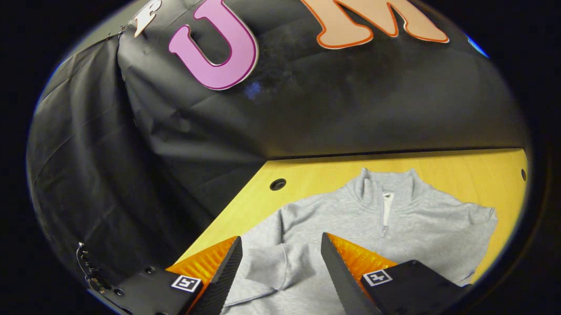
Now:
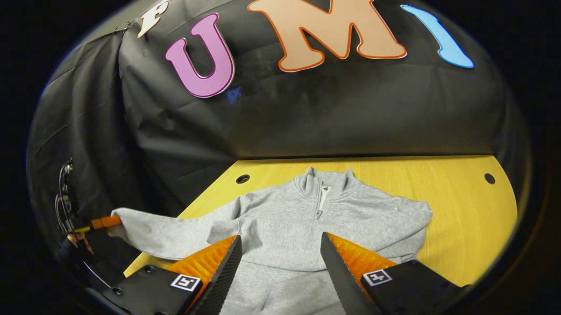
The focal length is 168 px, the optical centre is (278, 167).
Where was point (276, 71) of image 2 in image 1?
[314, 49]
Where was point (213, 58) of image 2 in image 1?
[228, 41]
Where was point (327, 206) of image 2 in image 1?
[394, 220]
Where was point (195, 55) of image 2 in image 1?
[204, 40]
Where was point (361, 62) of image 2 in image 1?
[409, 40]
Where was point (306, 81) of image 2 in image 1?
[352, 61]
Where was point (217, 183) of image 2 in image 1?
[248, 190]
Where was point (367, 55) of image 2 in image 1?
[416, 35]
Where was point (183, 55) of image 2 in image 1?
[189, 43]
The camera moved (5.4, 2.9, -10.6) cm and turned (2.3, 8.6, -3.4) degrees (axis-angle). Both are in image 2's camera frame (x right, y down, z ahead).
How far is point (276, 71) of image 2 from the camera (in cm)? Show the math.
Match in image 1: (314, 49)
Lens distortion: too large to triangulate
Estimated depth ≈ 42.5 cm
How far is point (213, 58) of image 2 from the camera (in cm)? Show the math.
Match in image 1: (228, 41)
Lens distortion: too large to triangulate
Estimated depth ≈ 40.0 cm
